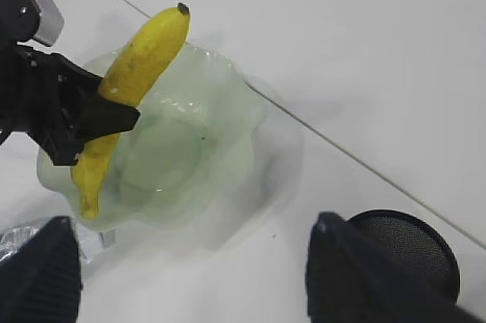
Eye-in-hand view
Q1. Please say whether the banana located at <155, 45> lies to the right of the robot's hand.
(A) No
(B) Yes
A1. A

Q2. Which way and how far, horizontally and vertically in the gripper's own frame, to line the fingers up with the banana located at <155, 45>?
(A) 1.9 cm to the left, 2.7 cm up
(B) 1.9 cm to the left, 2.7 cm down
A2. B

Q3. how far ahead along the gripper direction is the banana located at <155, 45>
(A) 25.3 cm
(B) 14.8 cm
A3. A

